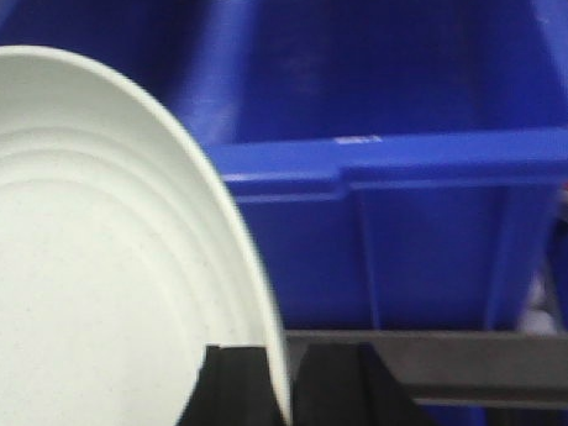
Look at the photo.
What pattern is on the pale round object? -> It has curved, concentric ridges near its rim.
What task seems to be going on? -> Handling a plate near storage bins
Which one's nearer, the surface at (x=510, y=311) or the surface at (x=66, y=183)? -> The surface at (x=66, y=183)
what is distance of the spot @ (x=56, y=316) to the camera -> 6.6 inches
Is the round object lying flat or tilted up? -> It is tilted up, with its broad face towards the camera.
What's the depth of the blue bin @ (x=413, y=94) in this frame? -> 21.8 inches
